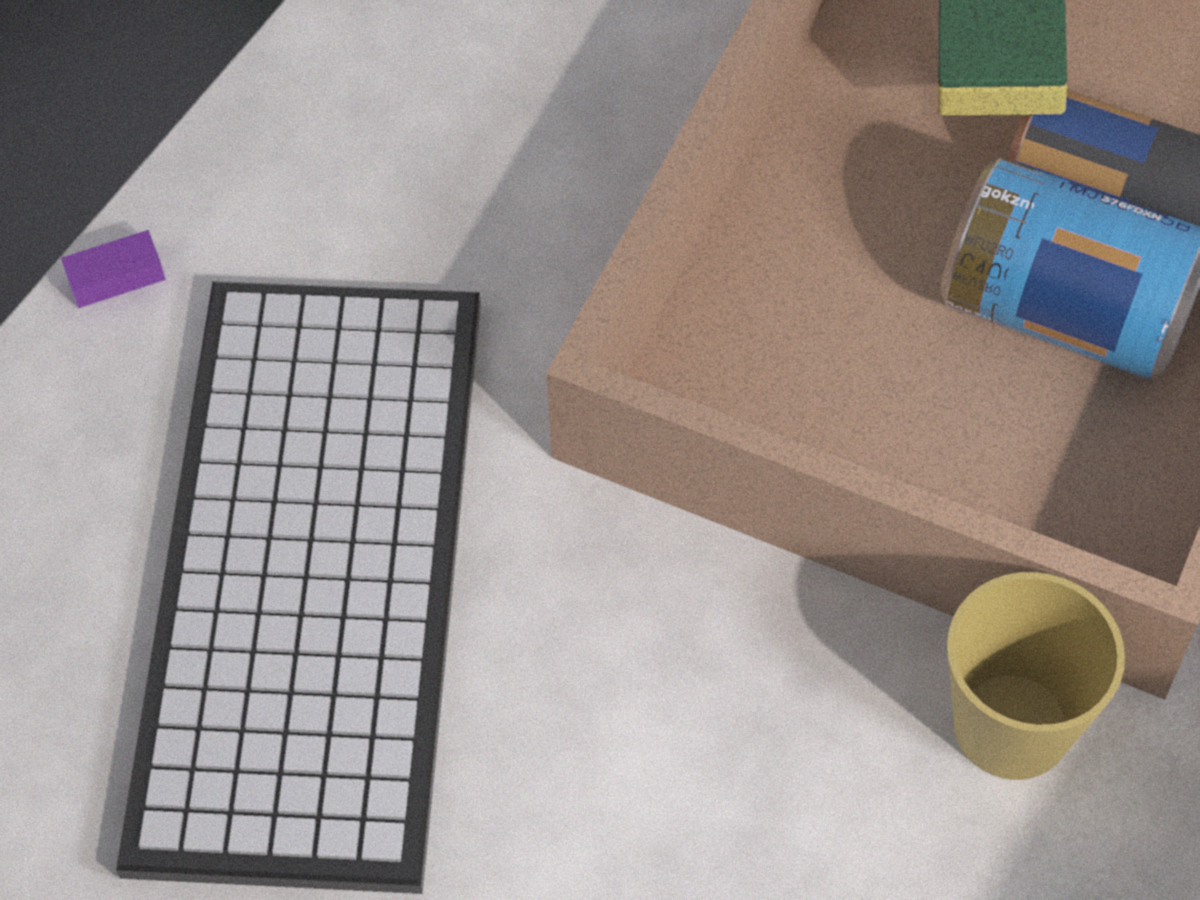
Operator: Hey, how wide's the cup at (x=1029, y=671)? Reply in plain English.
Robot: Maybe 2.8 inches.
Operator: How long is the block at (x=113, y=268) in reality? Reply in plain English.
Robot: 1.7 inches.
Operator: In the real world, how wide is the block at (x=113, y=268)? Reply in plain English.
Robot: 1.0 inches, roughly.
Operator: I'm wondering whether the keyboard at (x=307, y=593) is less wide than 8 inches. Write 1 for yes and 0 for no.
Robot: 1
